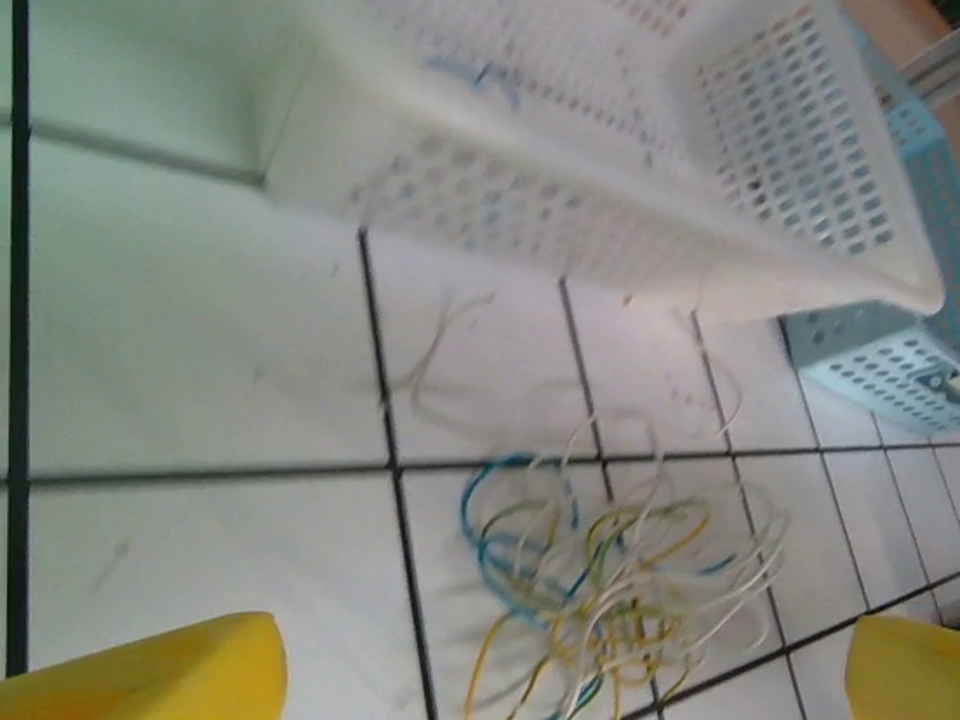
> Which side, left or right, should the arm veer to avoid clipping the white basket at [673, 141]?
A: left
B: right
A
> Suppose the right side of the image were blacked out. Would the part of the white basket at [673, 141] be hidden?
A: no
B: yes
B
